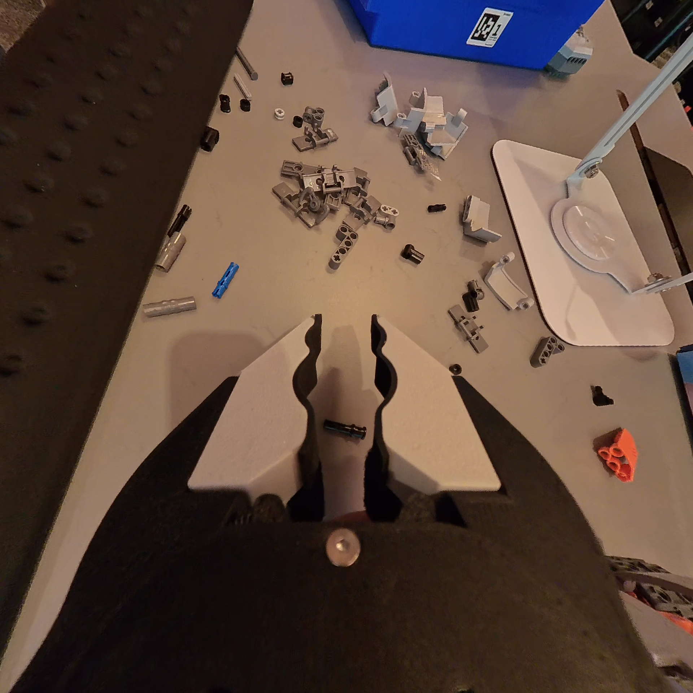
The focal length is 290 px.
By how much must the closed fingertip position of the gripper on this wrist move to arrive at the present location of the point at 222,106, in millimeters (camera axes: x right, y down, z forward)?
(-89, -157, 56)

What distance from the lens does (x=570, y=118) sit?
1.218ft

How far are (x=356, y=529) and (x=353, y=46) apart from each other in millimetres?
401

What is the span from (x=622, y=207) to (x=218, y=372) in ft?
1.51

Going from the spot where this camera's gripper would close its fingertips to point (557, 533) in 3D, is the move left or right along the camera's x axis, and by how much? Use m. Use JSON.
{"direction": "right", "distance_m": 0.040}

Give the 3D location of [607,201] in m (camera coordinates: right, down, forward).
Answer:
(0.290, -0.161, 0.323)

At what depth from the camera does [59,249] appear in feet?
0.44

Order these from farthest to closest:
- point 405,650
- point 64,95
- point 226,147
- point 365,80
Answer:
point 365,80 → point 226,147 → point 64,95 → point 405,650

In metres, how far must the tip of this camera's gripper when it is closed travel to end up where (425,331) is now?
0.08

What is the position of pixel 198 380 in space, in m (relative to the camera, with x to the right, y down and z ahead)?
(-0.078, 0.018, 0.153)

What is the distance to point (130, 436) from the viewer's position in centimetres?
13.7

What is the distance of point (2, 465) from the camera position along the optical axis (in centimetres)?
10.7

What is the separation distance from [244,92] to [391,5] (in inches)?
6.63

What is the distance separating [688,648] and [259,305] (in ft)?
0.68

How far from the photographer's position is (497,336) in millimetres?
222

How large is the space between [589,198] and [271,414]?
0.40 meters

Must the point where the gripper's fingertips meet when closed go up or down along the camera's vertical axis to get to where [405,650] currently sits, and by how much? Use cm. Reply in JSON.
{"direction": "down", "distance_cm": 5.6}

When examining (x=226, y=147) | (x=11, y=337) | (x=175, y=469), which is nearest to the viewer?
(x=175, y=469)

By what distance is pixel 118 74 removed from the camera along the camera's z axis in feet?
0.56

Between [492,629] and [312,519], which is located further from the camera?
[312,519]

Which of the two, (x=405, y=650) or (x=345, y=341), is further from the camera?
(x=345, y=341)

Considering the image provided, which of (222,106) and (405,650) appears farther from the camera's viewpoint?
(222,106)

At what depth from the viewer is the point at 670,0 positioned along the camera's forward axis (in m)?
1.60

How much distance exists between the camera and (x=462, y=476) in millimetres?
65

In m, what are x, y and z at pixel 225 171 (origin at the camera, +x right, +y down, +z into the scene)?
(-0.082, -0.119, 0.198)

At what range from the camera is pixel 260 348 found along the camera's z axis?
168 millimetres

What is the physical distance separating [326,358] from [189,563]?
0.13m
